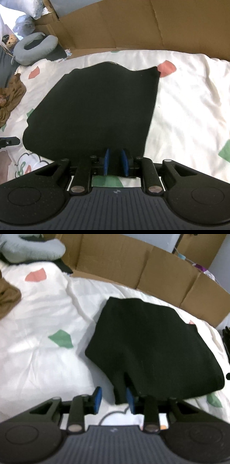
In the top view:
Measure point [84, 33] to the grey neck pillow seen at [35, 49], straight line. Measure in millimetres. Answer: 284 mm
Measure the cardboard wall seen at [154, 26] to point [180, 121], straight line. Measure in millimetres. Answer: 305 mm
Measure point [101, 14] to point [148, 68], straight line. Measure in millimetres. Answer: 309 mm
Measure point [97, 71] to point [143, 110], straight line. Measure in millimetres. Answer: 174 mm
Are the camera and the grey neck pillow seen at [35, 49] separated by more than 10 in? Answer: yes
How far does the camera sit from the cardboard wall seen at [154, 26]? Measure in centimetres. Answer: 32.6 cm
